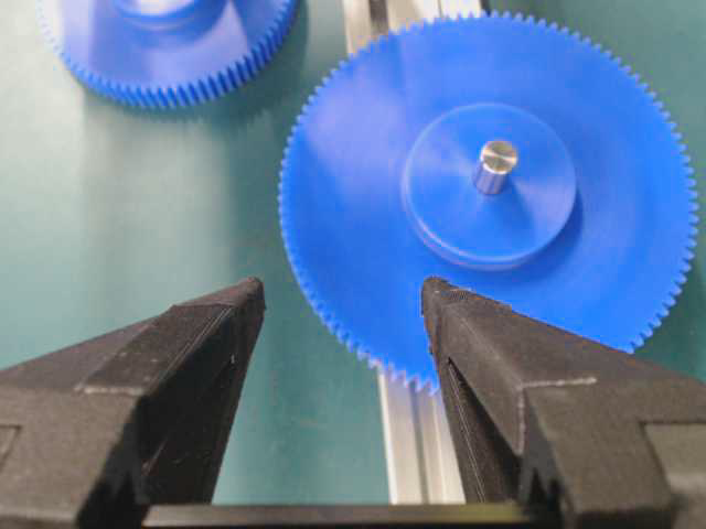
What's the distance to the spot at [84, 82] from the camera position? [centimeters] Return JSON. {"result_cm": 33.9}
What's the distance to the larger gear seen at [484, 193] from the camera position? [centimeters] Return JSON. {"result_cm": 25.2}
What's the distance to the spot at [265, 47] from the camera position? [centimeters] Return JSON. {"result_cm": 33.3}
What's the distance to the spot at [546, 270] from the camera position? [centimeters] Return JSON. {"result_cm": 25.5}
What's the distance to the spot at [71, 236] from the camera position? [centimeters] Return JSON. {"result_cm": 32.0}
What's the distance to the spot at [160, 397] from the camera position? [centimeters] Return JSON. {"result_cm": 9.2}
